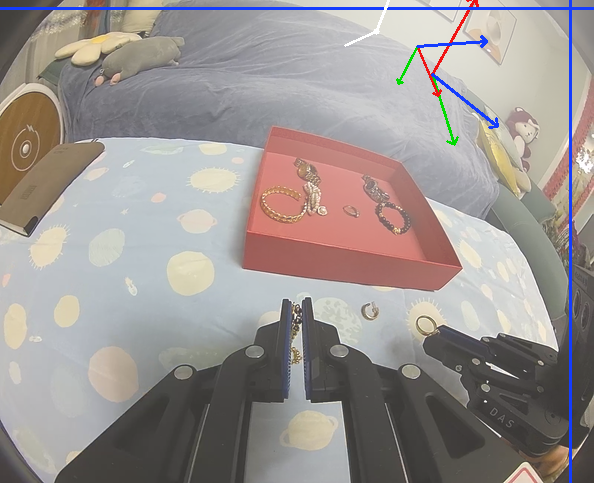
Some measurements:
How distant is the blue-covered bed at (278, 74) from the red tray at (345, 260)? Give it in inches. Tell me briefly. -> Roughly 40.2 inches.
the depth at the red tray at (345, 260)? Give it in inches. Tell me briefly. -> 7.9 inches or so.
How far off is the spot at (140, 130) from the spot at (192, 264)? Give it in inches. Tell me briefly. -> I get 30.9 inches.
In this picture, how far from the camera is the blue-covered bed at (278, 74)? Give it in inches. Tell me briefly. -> The blue-covered bed at (278, 74) sits about 32.3 inches away.
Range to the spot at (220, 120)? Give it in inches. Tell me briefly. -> It's 25.8 inches away.
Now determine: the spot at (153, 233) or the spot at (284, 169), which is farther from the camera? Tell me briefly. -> I'd go with the spot at (284, 169).
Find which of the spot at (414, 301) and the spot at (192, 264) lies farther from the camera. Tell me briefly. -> The spot at (414, 301) sits farther back.
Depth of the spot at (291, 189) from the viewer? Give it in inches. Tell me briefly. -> Around 12.0 inches.
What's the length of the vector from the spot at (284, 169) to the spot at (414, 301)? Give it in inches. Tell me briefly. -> Roughly 10.1 inches in a straight line.
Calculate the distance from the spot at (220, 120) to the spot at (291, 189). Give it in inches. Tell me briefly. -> 21.9 inches
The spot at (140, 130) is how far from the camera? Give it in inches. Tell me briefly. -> Around 24.2 inches.
